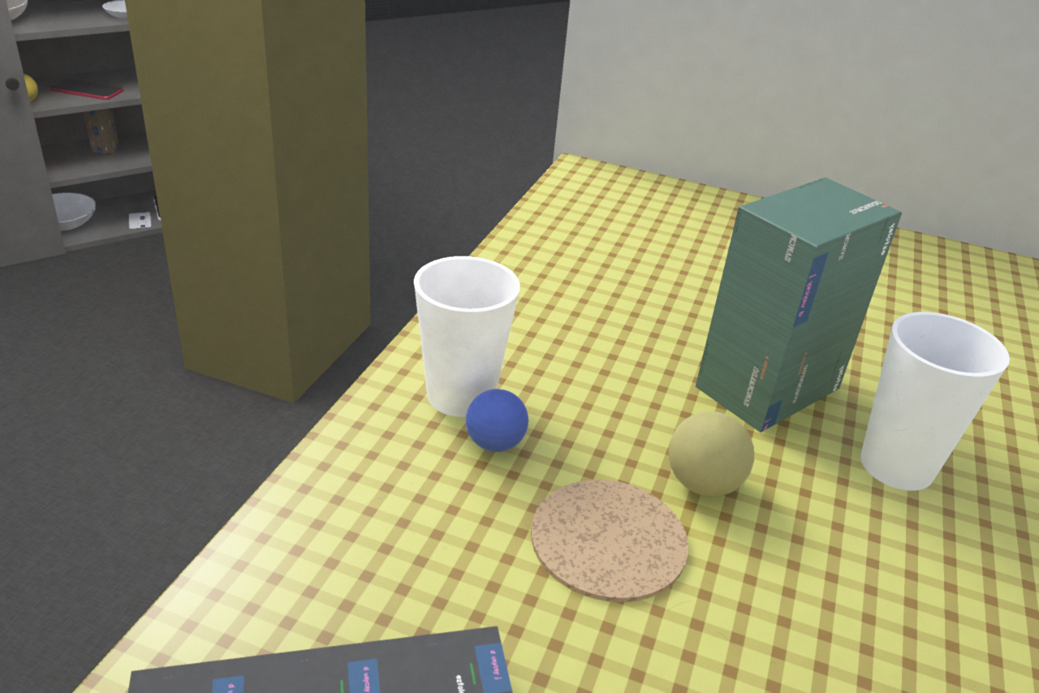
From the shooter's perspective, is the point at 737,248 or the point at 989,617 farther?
the point at 737,248

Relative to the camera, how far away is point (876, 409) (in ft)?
2.017

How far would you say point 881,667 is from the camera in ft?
1.646

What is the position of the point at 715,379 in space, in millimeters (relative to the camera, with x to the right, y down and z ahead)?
(147, 25, 680)

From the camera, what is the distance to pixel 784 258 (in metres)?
0.595

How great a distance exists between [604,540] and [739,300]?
0.654 feet

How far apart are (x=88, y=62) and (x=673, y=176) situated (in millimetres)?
1902

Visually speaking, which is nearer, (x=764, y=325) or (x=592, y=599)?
(x=592, y=599)

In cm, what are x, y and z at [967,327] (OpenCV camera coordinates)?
(29.8, -1.3, 60.4)

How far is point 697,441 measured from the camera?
0.573m

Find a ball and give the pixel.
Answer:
(711, 454)

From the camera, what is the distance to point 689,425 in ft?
1.917

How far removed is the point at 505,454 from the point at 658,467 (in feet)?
0.347

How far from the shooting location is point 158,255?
7.667 feet

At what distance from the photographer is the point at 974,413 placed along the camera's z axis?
58.2 centimetres

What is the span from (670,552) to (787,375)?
167 mm

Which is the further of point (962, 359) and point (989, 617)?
point (962, 359)

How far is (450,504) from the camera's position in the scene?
57.7 centimetres
